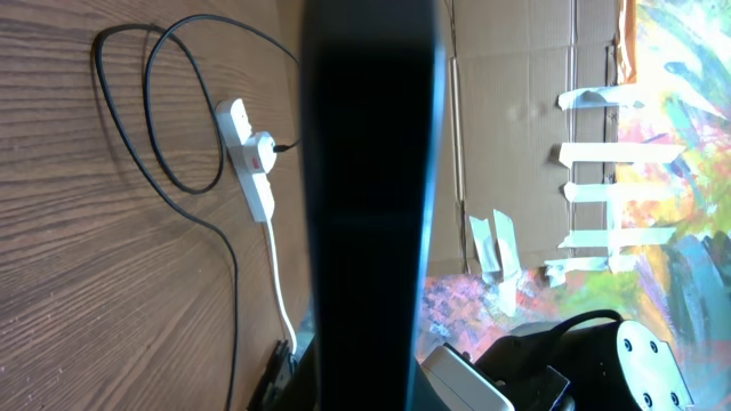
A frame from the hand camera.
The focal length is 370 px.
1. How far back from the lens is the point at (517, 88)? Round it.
It's 98 centimetres away.
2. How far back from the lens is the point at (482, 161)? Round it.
It's 104 centimetres away.
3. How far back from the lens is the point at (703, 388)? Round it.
It's 118 centimetres away.
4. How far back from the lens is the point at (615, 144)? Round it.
It's 101 centimetres away.
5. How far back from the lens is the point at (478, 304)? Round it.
It's 114 centimetres away.
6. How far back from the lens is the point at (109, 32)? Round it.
It's 32 centimetres away.
